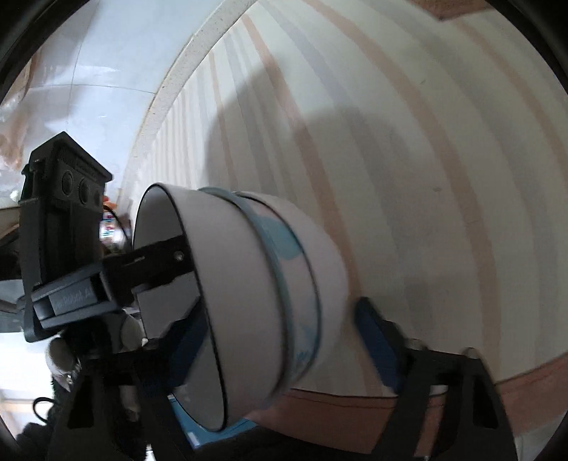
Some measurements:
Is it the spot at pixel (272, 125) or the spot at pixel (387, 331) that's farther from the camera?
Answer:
the spot at pixel (272, 125)
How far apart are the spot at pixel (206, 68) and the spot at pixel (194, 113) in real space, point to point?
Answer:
about 83 mm
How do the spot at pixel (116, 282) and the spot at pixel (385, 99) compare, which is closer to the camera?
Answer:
the spot at pixel (116, 282)
